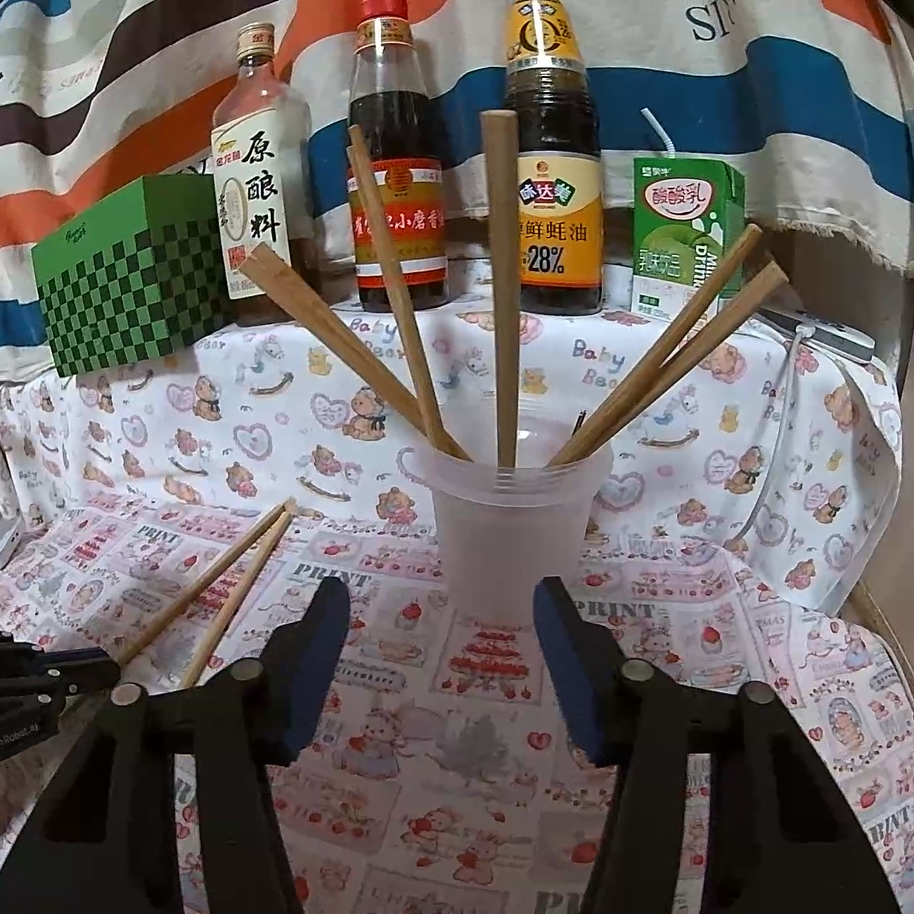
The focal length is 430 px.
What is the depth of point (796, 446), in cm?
21.2
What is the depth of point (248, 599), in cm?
24.8
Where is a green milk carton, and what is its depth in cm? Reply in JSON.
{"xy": [686, 201], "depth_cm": 18.3}
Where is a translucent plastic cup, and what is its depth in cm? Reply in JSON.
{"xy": [510, 528], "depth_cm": 18.2}
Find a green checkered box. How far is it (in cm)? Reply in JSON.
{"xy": [131, 283], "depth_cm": 22.0}
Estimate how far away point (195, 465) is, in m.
0.32
